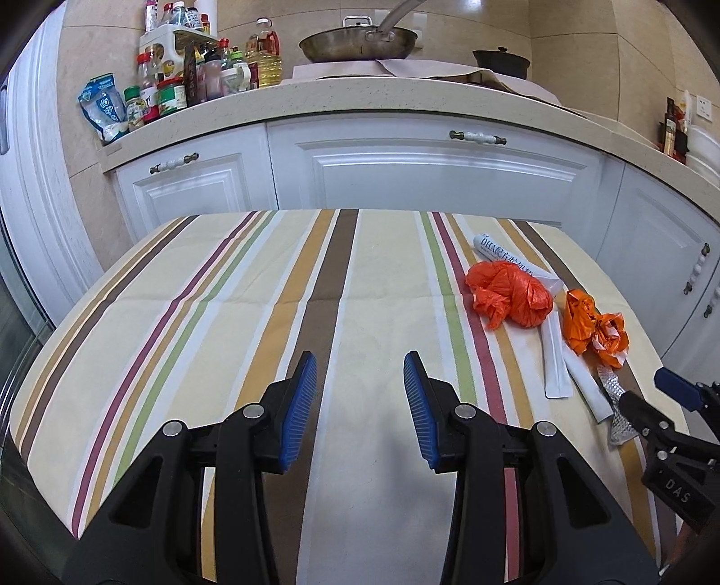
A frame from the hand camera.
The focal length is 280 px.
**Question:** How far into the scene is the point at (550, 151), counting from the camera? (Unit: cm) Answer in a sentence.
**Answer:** The estimated depth of the point at (550, 151) from the camera is 44.7 cm.

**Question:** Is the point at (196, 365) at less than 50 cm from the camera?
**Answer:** yes

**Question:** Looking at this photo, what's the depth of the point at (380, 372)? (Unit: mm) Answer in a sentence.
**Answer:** The distance from the camera to the point at (380, 372) is 195 mm.

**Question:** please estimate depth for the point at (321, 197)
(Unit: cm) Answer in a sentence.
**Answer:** The range from the camera to the point at (321, 197) is 51.8 cm.

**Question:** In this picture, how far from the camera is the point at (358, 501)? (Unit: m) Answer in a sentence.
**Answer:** The point at (358, 501) sits 0.124 m from the camera.

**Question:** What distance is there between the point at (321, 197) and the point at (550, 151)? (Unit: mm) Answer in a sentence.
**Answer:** From the point at (321, 197) to the point at (550, 151) it is 513 mm.

